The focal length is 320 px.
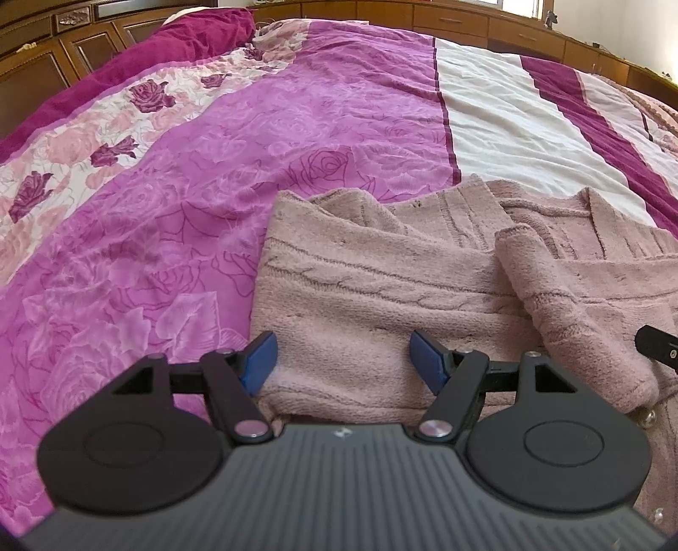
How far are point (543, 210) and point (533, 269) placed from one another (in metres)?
0.146

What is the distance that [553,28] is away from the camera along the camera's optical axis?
158.3cm

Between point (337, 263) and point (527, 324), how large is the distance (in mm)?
122

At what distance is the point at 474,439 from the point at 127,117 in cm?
69.1

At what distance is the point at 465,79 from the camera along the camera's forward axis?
0.600m

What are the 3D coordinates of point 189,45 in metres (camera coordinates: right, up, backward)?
(-0.464, 0.645, -0.696)

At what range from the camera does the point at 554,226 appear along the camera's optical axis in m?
0.243

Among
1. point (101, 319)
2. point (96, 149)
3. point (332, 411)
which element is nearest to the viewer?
point (332, 411)

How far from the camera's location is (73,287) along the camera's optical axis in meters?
0.196

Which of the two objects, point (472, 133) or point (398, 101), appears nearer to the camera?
point (472, 133)

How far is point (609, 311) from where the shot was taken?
0.158 meters

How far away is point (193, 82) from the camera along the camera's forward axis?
64.3 centimetres

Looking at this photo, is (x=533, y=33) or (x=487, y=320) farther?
(x=533, y=33)

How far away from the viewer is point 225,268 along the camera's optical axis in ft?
0.686

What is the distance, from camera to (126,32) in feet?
2.401

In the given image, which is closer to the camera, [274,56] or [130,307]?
[130,307]

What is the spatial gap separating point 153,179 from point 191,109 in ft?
0.954

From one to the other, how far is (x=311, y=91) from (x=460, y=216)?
43.2cm

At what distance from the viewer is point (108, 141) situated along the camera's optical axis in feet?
1.300

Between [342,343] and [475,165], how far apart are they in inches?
10.90

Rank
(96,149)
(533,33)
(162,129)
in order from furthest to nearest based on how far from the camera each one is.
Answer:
1. (533,33)
2. (162,129)
3. (96,149)

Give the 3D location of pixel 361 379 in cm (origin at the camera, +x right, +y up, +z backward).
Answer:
(0.8, -5.6, -14.2)

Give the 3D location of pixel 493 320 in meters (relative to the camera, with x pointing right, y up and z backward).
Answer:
(0.084, -0.033, -0.161)
